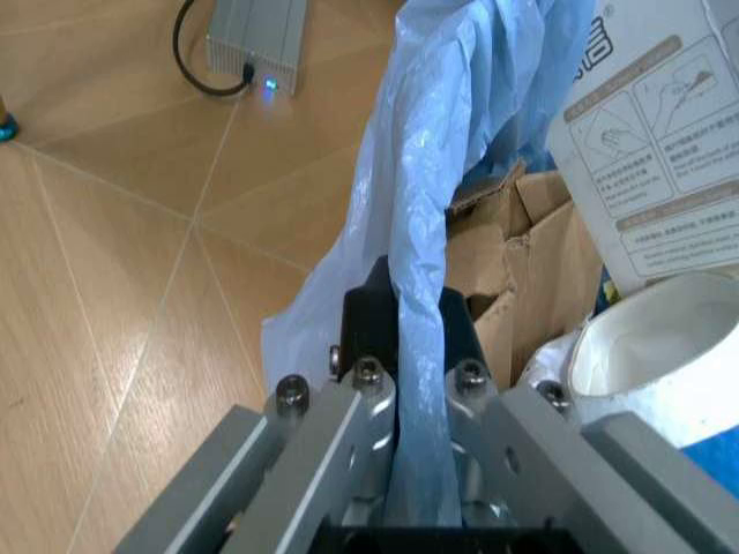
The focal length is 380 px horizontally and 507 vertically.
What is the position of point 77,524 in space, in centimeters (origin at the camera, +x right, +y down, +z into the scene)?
(-30.6, 19.4, 39.1)

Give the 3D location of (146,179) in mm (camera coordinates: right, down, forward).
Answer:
(-300, -104, 505)

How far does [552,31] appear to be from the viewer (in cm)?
11.6

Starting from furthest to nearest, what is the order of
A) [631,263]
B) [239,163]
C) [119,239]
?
[239,163] → [119,239] → [631,263]

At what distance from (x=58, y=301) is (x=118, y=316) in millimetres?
65

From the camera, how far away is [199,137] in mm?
545

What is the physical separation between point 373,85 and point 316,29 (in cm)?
12.8

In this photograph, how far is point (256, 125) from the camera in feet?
1.907

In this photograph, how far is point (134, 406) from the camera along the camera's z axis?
1.428 ft

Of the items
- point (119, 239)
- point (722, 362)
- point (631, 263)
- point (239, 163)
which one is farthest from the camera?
point (239, 163)

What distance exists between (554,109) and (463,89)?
5.1cm

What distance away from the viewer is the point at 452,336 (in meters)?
0.101

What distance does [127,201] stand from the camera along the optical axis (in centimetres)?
49.0

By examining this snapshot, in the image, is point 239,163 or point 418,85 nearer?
point 418,85

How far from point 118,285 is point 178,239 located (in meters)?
0.082

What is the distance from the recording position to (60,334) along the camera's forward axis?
16.87 inches

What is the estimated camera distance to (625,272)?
135mm

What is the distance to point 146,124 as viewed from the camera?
52.5 cm

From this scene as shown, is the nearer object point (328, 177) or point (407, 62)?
point (407, 62)

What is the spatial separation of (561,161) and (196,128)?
54.0 cm

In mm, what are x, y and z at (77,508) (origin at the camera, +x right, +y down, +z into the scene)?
(-308, 183, 395)

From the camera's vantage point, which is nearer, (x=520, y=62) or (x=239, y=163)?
(x=520, y=62)

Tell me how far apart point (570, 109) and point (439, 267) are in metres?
0.076
